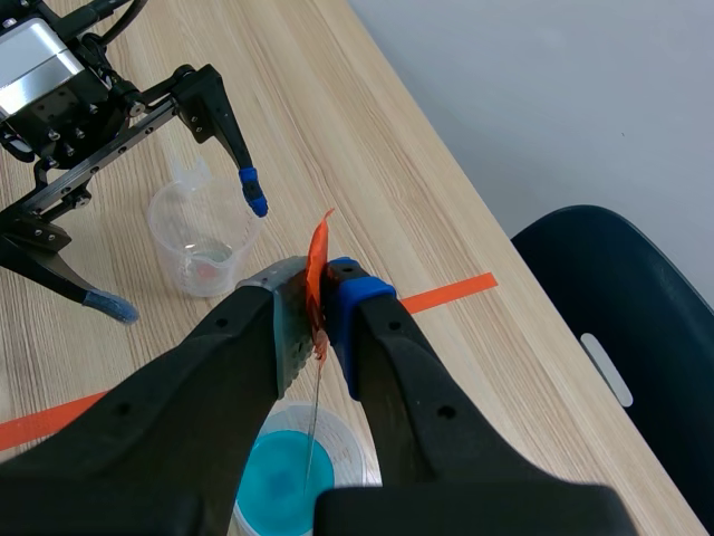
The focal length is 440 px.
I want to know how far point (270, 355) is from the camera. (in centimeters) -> I'd say 10.3 centimeters.
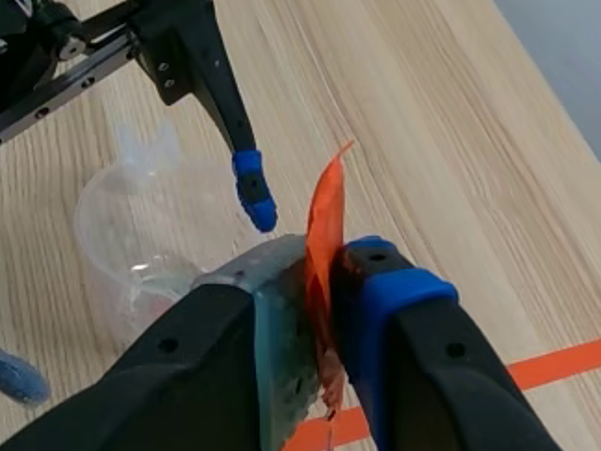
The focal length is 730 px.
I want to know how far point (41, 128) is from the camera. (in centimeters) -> I'd say 51.8 centimeters.
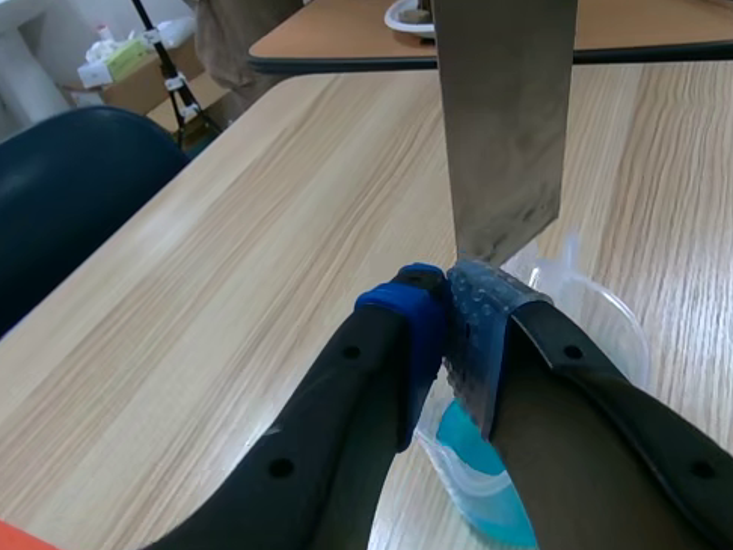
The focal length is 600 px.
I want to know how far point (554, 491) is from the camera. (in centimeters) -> I'd say 9.2 centimeters.
